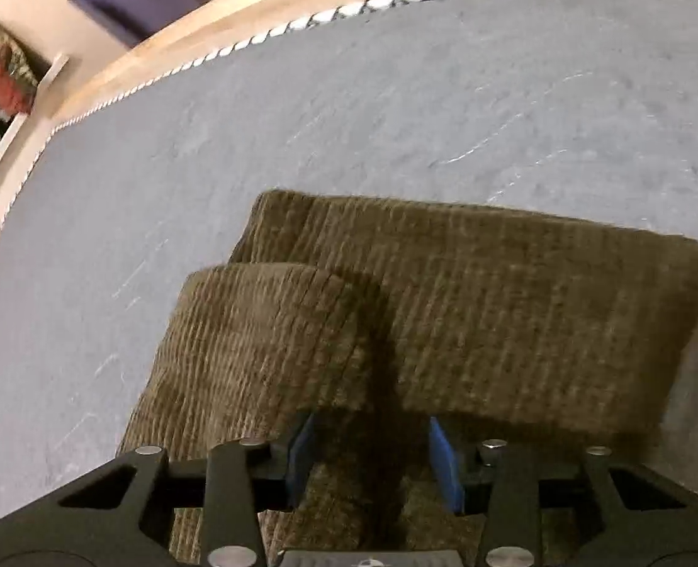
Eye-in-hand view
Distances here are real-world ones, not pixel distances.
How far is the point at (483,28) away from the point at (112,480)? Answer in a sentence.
A straight line from the point at (483,28) to the point at (112,480) would be 10.3 inches long.
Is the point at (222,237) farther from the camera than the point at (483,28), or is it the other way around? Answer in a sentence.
For the point at (222,237) versus the point at (483,28), the deeper object is the point at (222,237).
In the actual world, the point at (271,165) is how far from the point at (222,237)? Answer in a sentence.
The direct distance between the point at (271,165) and the point at (222,237) works out to 2.1 inches.
